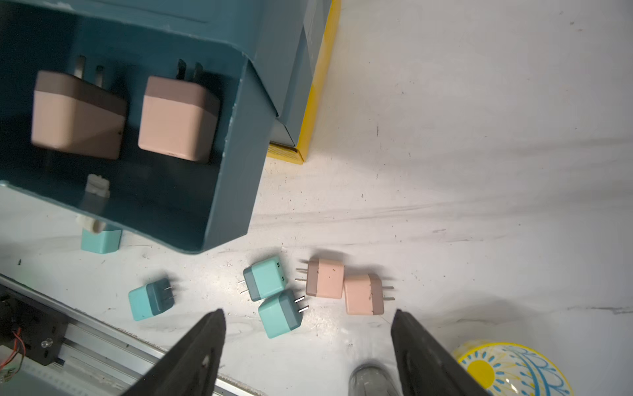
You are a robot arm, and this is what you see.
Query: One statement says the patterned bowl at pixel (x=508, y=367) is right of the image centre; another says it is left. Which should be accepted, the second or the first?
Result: the first
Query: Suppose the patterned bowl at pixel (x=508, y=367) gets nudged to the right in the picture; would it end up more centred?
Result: no
